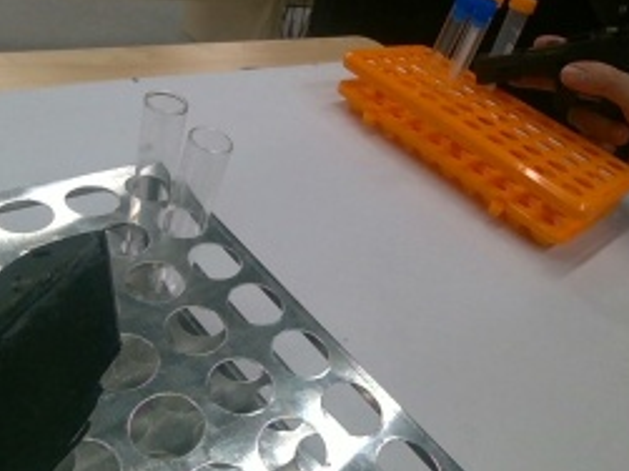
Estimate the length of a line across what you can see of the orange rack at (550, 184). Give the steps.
Physical span ≈ 24.0 cm
Edges: (344, 60), (602, 215)
Apparent span = sqrt((602 - 344)^2 + (215 - 60)^2) = 301 px
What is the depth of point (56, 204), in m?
0.191
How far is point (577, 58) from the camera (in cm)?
43.4
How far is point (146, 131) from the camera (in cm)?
19.2
